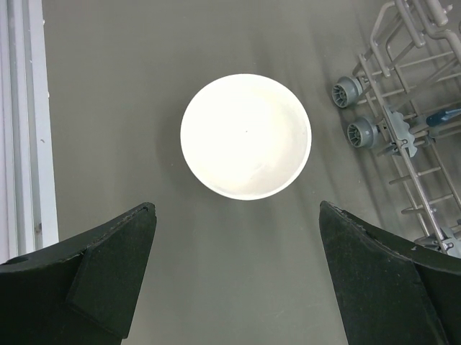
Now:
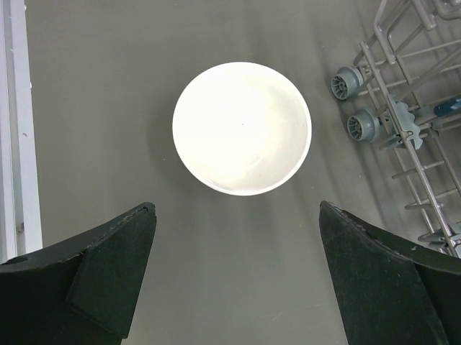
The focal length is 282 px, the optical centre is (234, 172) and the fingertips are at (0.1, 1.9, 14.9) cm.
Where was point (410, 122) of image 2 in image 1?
[405, 131]
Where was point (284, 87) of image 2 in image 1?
[285, 97]
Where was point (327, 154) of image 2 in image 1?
[328, 159]
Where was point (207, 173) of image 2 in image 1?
[212, 179]
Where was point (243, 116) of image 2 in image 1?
[247, 123]
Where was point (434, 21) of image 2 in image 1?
[424, 40]
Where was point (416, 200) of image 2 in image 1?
[413, 204]
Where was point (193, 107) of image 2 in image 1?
[200, 116]
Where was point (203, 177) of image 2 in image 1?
[208, 182]
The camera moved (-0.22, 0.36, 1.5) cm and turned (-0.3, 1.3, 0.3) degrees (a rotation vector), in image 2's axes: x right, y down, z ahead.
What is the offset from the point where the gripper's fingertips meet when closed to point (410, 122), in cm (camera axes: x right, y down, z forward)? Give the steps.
Same point in image 1: (405, 131)
Lens distortion: small
Without the rotation = (405, 131) rotated by (0.3, -1.3, -0.3) degrees = (396, 129)
Shift in x = 396 - 410 = -14 px
Pixels from centre = 396 - 234 = 162 px
Depth = (focal length * move right - pixels from centre * move ahead) / shift = (282 * (-0.22) - 162 * 1.5) / (-14) = (-62.04 - 243) / (-14) = -305.04 / (-14) = 21.8 cm
Right of the camera: about 13.8 cm
Down from the camera: about -3.9 cm
From the fingertips = (right, down, depth) - fingertips = (13.8, -3.9, 21.8) - (0.1, 1.9, 14.9) = (13.7, -5.8, 6.9) cm
Is that point where the fingertips would close? no
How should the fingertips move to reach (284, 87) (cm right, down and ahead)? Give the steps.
Same point in image 1: (285, 97)
Lens distortion: small
Without the rotation = (285, 97) rotated by (0.3, -1.3, -0.3) degrees = (278, 95)
Shift in y = 95 - 87 = 8 px, too small to triangulate
Estimated depth: about 24.2 cm
Right of the camera = (x - centre x) * depth / focal length = (284 - 234) * 24.2 / 282 = 4.3 cm
Down from the camera = (y - centre y) * depth / focal length = (87 - 172) * 24.2 / 282 = -7.3 cm
From the fingertips = (right, down, depth) - fingertips = (4.3, -7.3, 24.2) - (0.1, 1.9, 14.9) = (4.2, -9.2, 9.3) cm
Is that point where the fingertips would close? no
